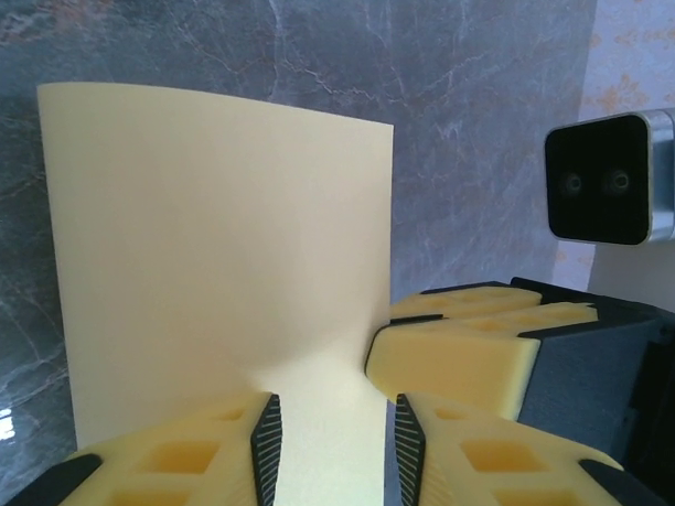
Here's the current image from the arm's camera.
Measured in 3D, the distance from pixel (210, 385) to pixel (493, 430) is 5.6 cm.
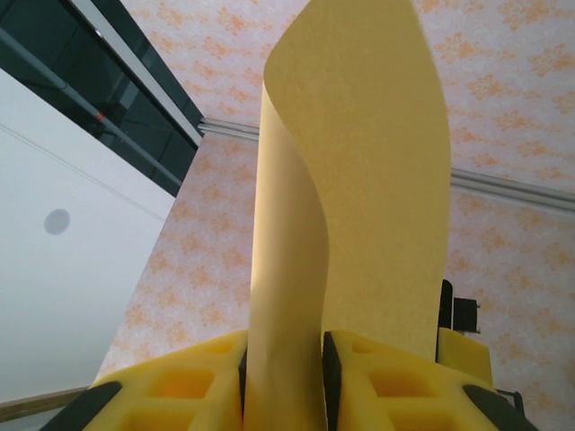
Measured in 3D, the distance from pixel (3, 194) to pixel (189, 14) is 139.3 cm.
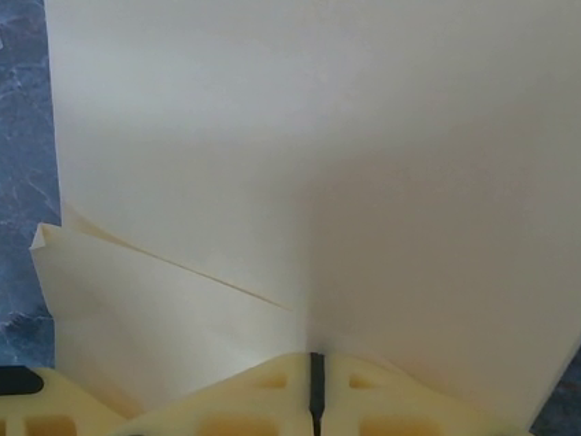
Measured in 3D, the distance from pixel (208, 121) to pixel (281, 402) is 4.3 cm.
